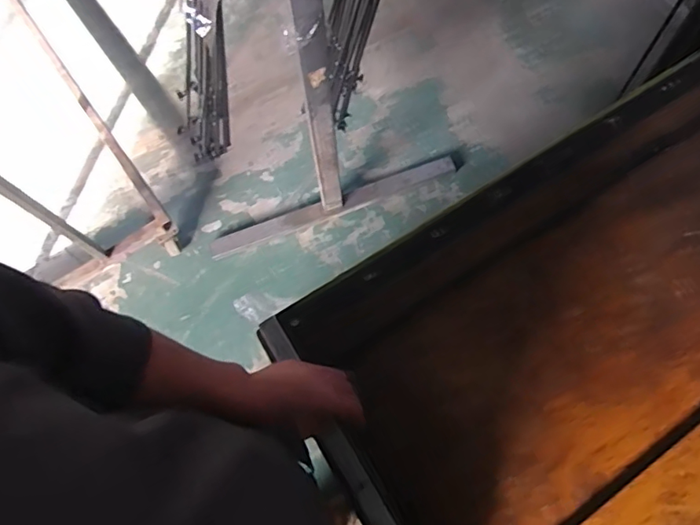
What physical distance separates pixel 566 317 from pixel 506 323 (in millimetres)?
87

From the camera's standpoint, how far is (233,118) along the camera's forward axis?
1.712 meters

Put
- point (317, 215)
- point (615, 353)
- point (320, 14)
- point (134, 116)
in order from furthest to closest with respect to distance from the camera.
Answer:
point (134, 116)
point (317, 215)
point (320, 14)
point (615, 353)

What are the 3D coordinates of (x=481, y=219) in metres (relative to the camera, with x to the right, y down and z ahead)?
(0.198, -0.065, 0.769)

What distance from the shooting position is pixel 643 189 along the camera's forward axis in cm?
78.2

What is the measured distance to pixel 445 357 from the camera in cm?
71.4

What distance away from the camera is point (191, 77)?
111.9cm

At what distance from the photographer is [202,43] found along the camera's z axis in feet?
3.325

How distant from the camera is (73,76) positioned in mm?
1695

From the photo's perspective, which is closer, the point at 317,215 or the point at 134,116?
the point at 317,215

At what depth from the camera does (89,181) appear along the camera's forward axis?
1651 millimetres

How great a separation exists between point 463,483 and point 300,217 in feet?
3.354

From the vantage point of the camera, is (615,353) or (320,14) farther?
(320,14)

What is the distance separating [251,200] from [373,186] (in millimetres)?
381

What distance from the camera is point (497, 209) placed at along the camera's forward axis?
0.769 metres

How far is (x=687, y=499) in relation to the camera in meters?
0.657

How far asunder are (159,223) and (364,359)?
947 mm

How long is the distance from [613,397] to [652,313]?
0.135m

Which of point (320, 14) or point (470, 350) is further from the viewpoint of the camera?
point (320, 14)

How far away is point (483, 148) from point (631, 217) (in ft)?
3.073

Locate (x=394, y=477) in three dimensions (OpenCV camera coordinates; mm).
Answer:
(59, 273, 690)

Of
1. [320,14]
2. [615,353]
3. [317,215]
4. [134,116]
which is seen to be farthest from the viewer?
[134,116]

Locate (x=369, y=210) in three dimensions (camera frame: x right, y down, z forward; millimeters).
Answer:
(62, -163, 1593)
